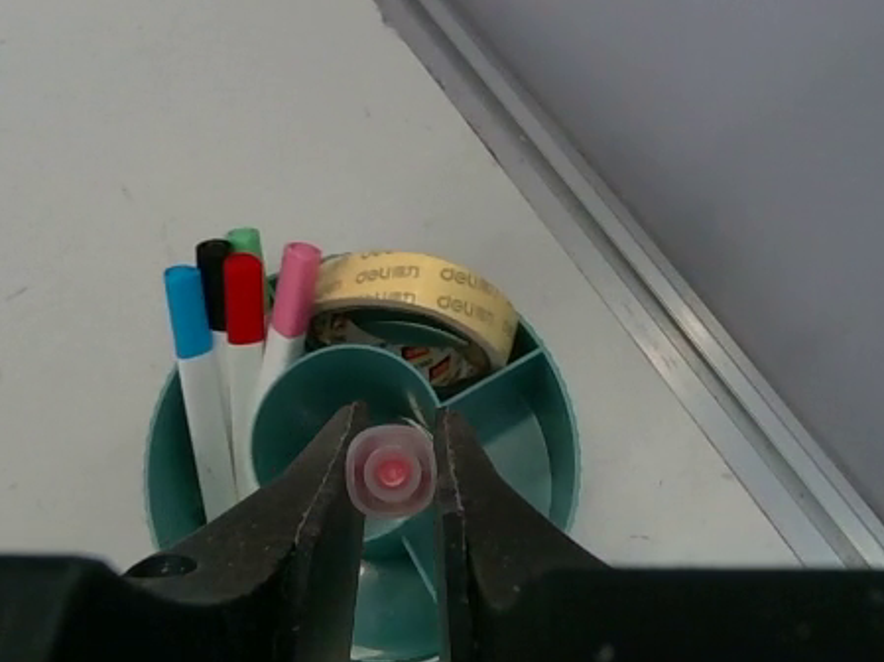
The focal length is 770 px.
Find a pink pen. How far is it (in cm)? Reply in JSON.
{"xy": [300, 266], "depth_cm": 24.8}
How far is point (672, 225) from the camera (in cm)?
39.4
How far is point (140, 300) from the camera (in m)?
0.386
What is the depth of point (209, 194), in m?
0.403
